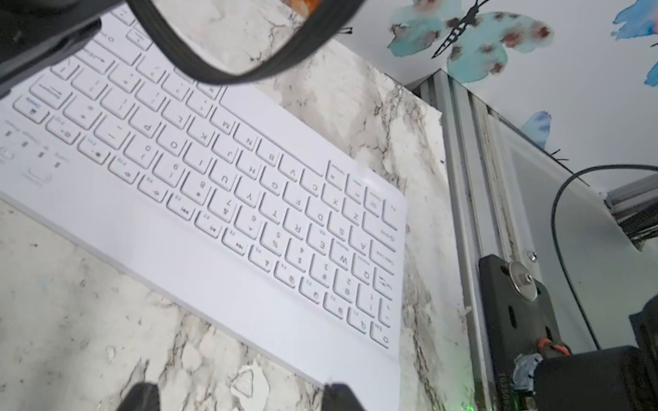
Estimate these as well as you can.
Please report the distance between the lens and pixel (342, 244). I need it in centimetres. 27.3 cm.
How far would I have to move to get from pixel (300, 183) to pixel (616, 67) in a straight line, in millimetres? 394 mm.
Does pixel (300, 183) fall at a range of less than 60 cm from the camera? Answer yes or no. Yes.
